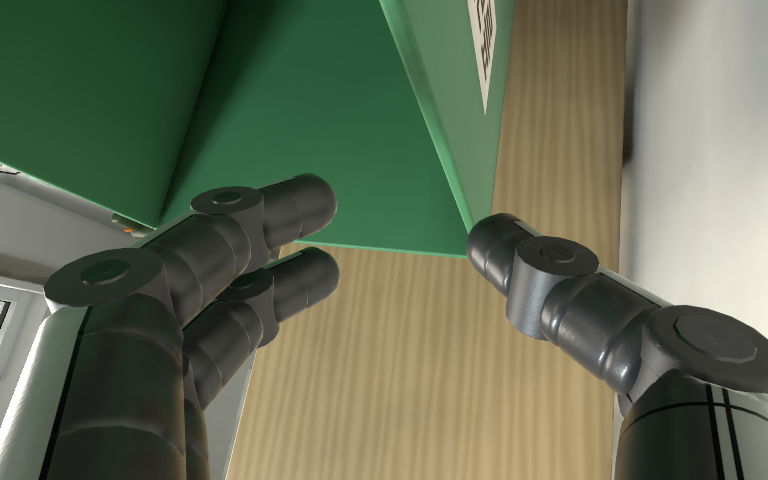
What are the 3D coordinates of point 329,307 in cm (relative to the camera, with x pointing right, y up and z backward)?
(-5.7, -7.1, -47.1)

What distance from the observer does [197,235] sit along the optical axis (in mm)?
88

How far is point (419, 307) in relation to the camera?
45.1cm

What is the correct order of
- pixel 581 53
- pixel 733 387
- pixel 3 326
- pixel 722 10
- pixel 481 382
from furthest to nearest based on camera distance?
1. pixel 3 326
2. pixel 581 53
3. pixel 481 382
4. pixel 722 10
5. pixel 733 387

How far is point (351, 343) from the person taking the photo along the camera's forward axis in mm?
455

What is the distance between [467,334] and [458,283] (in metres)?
0.051

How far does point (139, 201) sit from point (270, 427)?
0.816 feet

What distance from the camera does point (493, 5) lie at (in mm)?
246

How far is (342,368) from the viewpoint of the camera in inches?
17.70

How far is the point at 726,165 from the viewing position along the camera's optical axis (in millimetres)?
263

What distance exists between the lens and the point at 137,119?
0.379 m

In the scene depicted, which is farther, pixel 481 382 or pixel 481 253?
pixel 481 382

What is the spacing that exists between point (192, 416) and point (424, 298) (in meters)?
0.380

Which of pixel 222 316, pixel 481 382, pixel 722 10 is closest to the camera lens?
pixel 222 316

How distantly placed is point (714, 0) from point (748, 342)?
33.4 centimetres

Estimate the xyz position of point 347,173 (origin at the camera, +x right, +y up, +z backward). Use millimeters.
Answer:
(-30, 54, -365)

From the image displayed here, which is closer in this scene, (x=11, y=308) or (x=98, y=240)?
(x=11, y=308)

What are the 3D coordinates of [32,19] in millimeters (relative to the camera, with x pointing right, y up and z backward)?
(-233, 146, -298)

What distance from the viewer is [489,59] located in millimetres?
248

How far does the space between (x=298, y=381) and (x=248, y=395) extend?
2.19 inches

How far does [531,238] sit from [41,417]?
97 mm

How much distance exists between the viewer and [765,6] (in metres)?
0.239
